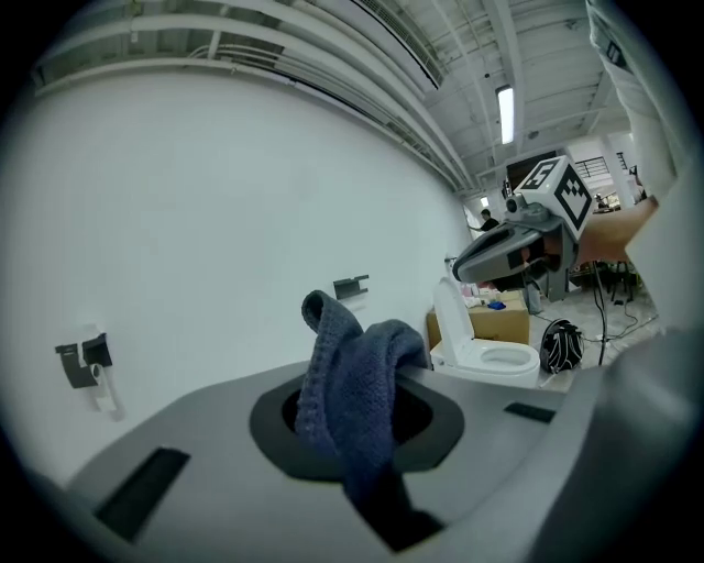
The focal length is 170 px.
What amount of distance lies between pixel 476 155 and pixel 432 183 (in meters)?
1.421

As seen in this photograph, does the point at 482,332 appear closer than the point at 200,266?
No

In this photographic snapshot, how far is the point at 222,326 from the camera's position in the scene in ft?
1.591

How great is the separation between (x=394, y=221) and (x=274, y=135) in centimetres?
102.9

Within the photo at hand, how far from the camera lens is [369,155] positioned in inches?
48.87

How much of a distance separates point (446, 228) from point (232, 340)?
2.735 metres

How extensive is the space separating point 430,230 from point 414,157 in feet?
3.914

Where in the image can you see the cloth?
(354, 379)

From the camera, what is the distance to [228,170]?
54.1 cm

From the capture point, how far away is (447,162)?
2.084 meters

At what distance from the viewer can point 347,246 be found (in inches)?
36.15

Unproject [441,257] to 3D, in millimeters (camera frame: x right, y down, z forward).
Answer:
(1111, -246, 1893)

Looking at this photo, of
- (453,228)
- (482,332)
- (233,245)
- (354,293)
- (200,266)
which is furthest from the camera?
(453,228)

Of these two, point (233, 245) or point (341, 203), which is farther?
point (341, 203)

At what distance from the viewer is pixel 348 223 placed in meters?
0.953

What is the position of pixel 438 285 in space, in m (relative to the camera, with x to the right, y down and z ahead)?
(0.564, 0.049, 1.006)

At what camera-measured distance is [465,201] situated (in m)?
4.122

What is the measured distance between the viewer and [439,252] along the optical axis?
187.7cm
